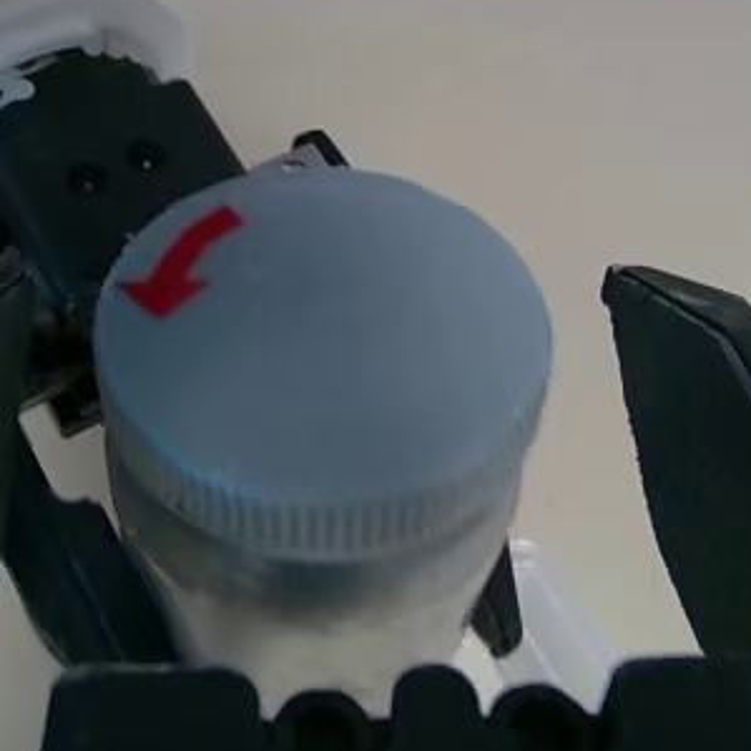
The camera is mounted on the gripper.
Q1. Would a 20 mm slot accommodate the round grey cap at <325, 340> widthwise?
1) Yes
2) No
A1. 2

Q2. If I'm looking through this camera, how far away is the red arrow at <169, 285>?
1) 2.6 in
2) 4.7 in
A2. 2

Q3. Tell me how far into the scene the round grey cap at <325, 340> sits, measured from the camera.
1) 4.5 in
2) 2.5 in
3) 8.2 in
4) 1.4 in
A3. 1

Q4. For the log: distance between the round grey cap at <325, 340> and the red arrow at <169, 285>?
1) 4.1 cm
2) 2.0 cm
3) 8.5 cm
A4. 2

